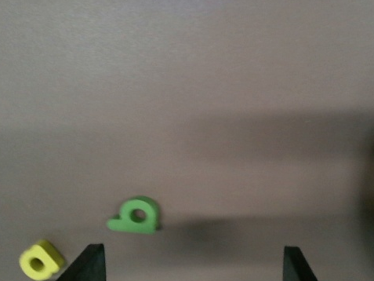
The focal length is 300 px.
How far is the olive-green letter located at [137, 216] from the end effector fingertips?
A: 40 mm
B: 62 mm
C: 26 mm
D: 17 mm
B: 62 mm
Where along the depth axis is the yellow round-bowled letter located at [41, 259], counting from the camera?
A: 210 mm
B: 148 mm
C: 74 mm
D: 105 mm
A: 210 mm
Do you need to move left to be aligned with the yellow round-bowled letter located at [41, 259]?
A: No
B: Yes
B: Yes
